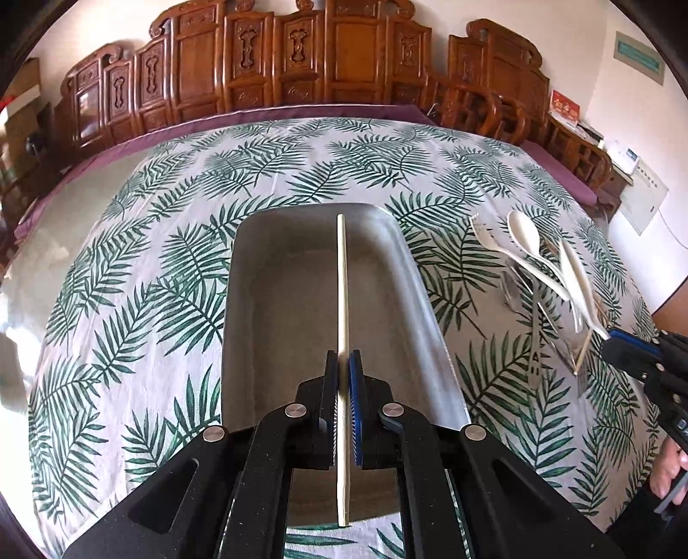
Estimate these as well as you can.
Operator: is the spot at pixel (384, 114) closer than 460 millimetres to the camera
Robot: no
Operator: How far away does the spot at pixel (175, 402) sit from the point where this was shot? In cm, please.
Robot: 15.2 centimetres
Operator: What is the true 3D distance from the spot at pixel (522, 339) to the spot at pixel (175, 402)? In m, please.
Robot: 0.293 metres
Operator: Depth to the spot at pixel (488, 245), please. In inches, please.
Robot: 10.6 inches
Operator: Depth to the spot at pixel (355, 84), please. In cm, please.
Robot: 88.0 centimetres
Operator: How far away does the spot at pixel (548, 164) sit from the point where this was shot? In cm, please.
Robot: 79.1 centimetres
